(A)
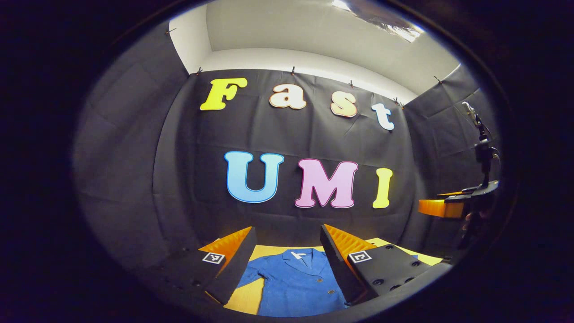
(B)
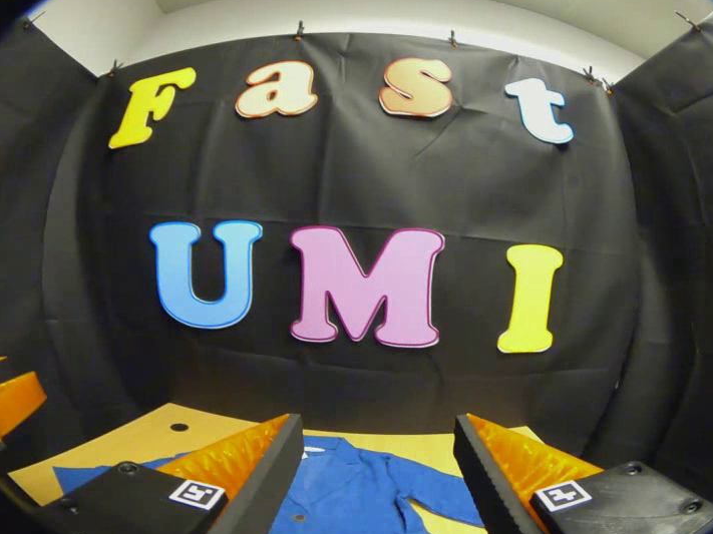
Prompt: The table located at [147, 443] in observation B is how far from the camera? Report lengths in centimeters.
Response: roughly 58.0 cm

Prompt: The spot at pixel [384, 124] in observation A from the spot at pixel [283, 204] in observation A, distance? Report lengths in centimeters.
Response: roughly 87.2 cm

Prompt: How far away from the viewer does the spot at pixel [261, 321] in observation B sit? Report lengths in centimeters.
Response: roughly 78.6 cm

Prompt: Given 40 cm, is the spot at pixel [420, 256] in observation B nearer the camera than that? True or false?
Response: false

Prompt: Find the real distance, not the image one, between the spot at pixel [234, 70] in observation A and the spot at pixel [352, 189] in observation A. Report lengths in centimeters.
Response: roughly 119.5 cm

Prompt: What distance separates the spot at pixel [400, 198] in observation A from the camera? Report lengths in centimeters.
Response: roughly 73.7 cm

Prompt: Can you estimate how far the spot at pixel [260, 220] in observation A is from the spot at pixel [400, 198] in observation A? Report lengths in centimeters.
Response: roughly 93.4 cm

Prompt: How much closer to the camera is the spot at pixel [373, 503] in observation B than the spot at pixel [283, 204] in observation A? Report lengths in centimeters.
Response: 29.2 cm

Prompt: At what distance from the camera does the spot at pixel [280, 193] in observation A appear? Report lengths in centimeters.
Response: roughly 74.4 cm

